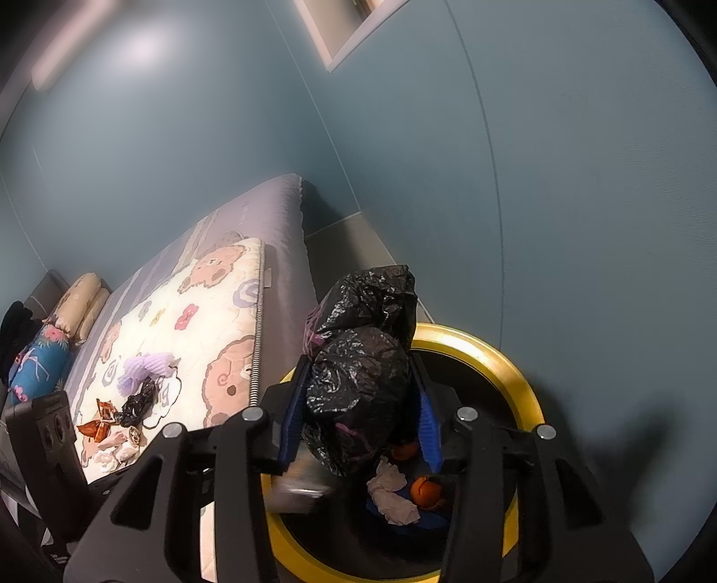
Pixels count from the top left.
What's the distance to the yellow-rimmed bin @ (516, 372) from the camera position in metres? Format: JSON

{"answer_m": 0.200}

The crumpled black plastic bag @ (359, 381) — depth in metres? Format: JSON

{"answer_m": 0.091}

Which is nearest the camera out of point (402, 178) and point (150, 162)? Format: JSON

{"answer": "point (402, 178)"}

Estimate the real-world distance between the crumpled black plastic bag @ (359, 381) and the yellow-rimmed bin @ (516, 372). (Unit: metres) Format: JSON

{"answer_m": 0.176}

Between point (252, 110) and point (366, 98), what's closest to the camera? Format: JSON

{"answer": "point (366, 98)"}

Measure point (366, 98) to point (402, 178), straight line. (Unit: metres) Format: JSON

{"answer_m": 0.199}

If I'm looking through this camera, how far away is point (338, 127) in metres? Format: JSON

{"answer_m": 1.036}

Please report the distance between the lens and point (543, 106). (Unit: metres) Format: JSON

{"answer_m": 0.125}

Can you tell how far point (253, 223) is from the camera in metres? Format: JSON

{"answer_m": 0.931}

